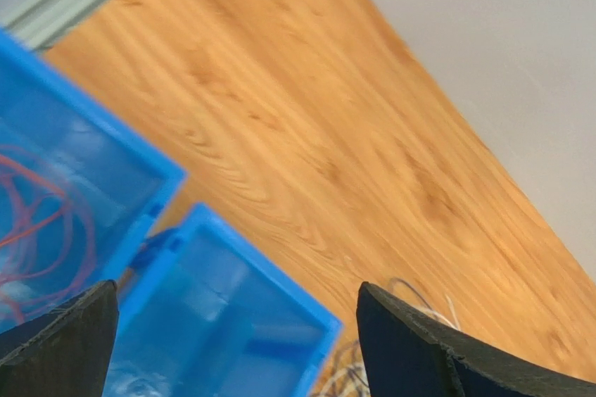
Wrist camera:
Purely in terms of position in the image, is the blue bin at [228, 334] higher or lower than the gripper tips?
The blue bin at [228, 334] is lower in the image.
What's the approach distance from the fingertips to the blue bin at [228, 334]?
About 124 mm, forward only.
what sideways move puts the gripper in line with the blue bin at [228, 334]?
Maybe 11 mm to the left.
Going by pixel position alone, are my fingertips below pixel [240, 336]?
No.
